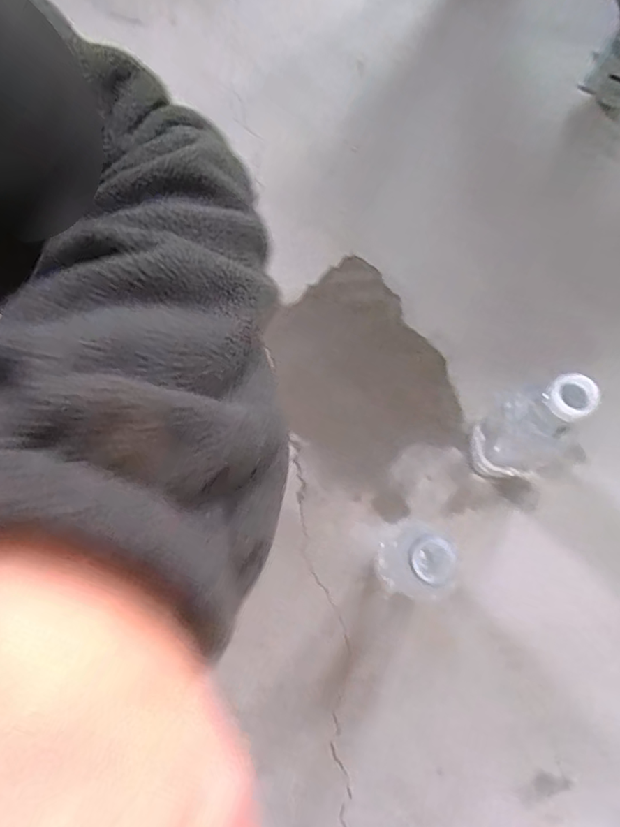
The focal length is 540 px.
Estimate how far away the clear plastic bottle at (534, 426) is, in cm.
58.3
